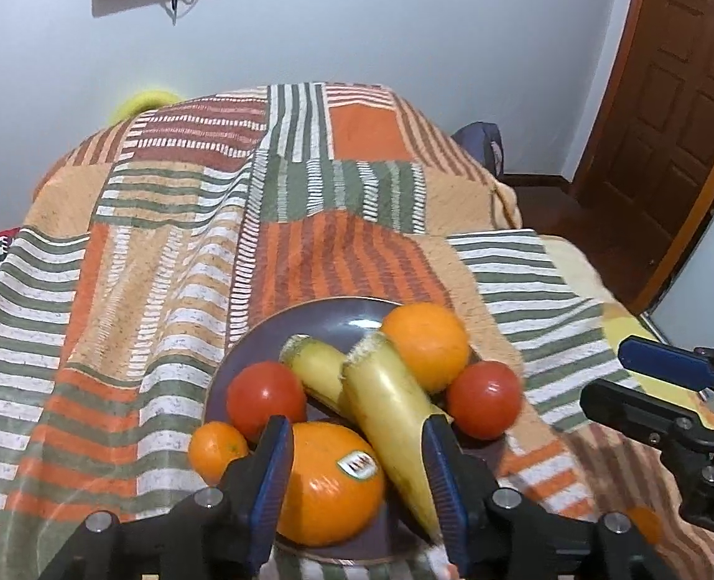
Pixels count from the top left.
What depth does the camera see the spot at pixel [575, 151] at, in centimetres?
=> It's about 185.7 centimetres away.
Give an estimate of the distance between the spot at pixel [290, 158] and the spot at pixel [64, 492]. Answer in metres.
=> My estimate is 0.436 metres.
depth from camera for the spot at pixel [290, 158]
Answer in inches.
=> I'd estimate 18.5 inches.
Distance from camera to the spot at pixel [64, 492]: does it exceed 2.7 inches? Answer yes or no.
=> Yes.
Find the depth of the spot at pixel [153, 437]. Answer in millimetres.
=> About 197 millimetres.
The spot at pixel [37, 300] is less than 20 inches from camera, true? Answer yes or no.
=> Yes.
